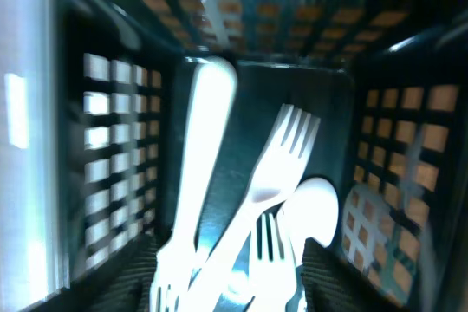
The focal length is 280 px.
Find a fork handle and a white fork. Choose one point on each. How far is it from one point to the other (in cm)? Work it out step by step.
Fork handle: at (209, 284), depth: about 16.8 cm
White fork: at (273, 280), depth: about 15.3 cm
Offset across the image: about 3.7 cm
Depth offset = 16.8 - 15.3 = 1.5 cm
Straight-line distance = sqrt(offset across the image^2 + depth offset^2) = sqrt(3.7^2 + 1.5^2) = 4.0 cm
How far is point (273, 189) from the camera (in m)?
0.149
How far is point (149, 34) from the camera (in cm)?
12.1
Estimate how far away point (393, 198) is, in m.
0.108
